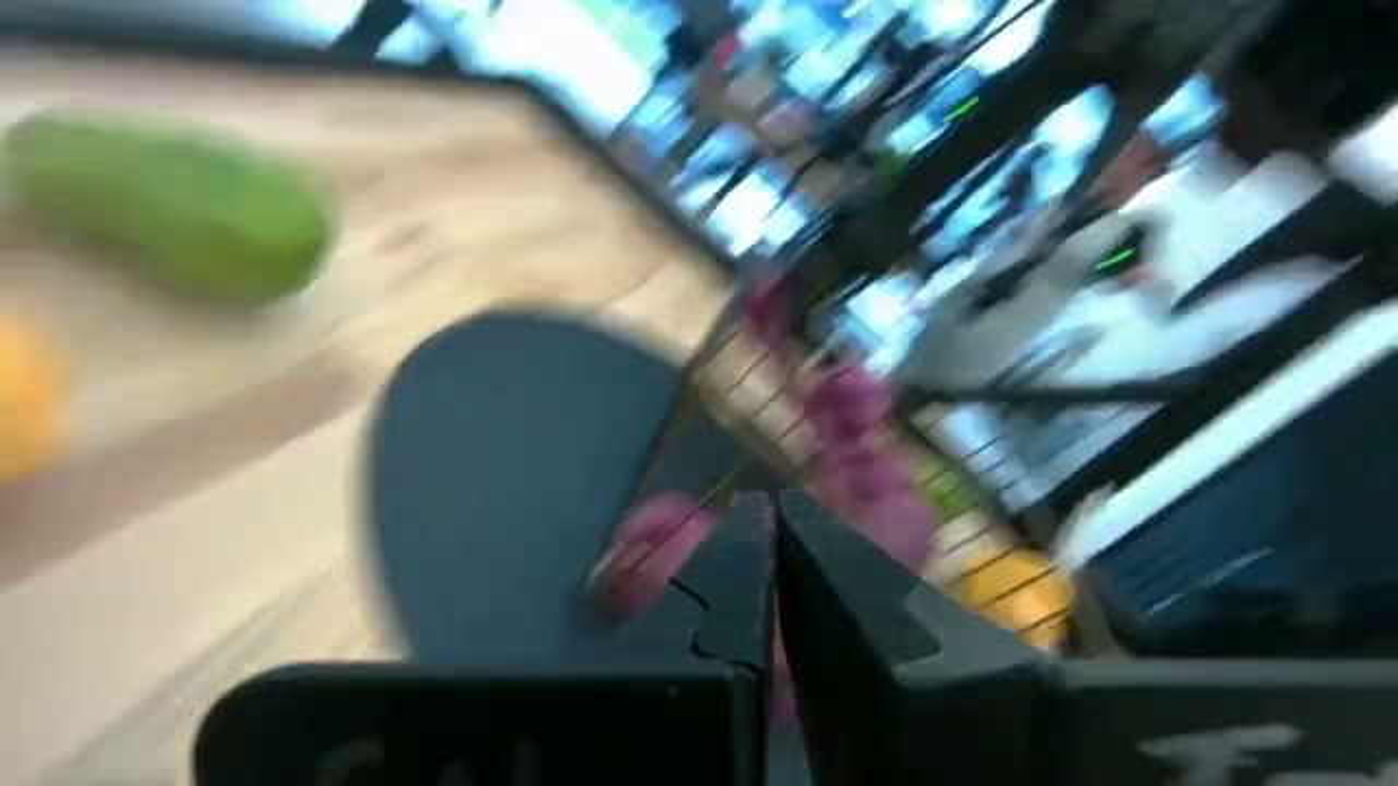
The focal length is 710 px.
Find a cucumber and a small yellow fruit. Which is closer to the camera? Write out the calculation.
Cucumber: at (162, 193), depth: about 25.2 cm
Small yellow fruit: at (31, 370), depth: about 18.4 cm
Depths: 18.4 < 25.2
Closer: small yellow fruit
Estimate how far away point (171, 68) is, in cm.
38.0
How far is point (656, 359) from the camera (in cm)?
51.4
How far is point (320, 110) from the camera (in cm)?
45.1
